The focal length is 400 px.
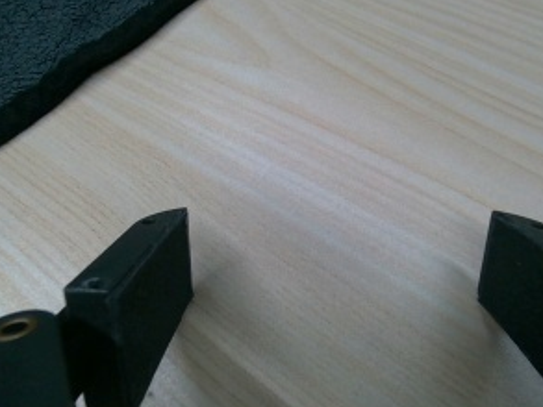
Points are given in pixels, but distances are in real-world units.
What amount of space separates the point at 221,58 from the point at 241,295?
89 millimetres

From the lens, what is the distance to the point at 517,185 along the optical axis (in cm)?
11.5

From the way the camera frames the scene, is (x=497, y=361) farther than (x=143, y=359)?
Yes

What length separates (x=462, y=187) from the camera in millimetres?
116

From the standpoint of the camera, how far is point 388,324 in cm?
9.8

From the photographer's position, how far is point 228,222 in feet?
0.376

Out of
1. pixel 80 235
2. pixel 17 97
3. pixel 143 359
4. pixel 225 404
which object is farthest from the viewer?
pixel 17 97

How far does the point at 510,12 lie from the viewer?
0.504 feet

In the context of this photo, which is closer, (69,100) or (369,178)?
(369,178)

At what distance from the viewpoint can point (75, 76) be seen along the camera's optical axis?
5.73 inches

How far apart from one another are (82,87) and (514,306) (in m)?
0.146

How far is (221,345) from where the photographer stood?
98mm

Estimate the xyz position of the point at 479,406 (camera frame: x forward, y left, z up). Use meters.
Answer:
(0.088, -0.047, -0.046)

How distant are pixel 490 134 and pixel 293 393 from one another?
99mm

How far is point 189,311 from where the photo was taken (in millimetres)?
103

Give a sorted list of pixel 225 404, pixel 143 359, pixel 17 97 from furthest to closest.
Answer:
pixel 17 97
pixel 225 404
pixel 143 359

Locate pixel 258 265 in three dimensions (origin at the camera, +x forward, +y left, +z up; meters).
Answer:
(0.108, 0.003, -0.017)

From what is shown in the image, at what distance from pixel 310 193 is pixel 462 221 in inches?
1.73

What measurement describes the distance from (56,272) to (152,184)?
0.115 ft

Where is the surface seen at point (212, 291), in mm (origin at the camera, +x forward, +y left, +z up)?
(105, 15, -23)

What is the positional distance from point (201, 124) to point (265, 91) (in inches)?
1.00

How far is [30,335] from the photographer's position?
0.172ft

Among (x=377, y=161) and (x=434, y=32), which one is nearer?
(x=377, y=161)
